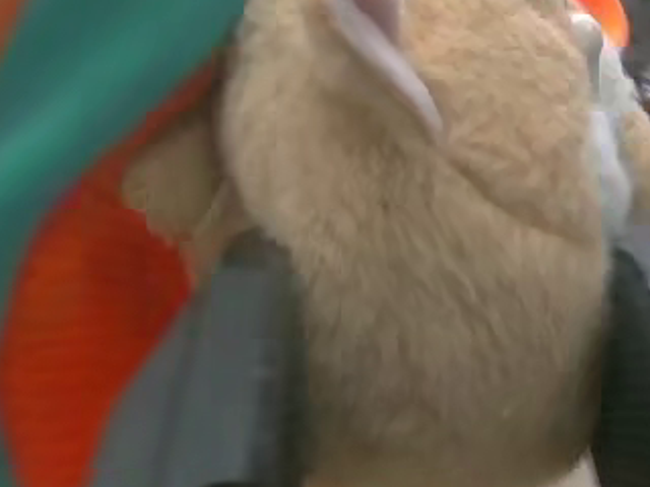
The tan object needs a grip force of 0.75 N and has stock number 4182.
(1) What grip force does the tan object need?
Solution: It needs a grip force of 0.75 N.
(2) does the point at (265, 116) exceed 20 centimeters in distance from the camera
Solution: no
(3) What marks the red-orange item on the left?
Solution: It has faint, fine ridges running across it.
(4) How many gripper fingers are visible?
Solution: Two gripper fingers are visible.
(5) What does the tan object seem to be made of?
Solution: Plush
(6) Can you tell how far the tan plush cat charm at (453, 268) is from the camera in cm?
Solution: I'd say 7.8 centimeters.
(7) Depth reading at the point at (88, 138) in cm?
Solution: The point at (88, 138) sits about 9.2 centimeters away.
